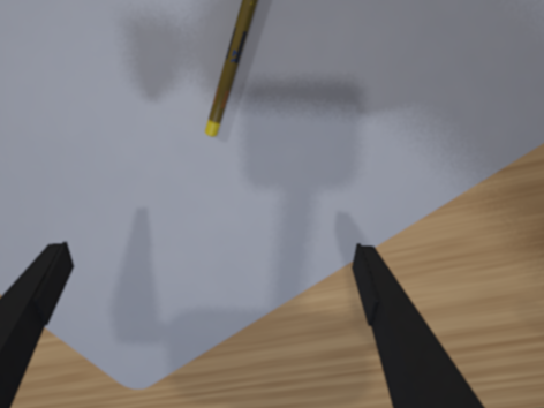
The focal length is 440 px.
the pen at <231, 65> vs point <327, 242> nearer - The pen at <231, 65>.
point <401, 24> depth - 8.7 inches.
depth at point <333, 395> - 13.7 inches.
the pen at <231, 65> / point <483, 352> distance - 10.3 inches.
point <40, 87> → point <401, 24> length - 7.7 inches.
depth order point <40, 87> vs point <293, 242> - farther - Point <293, 242>.
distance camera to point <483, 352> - 12.5 inches.
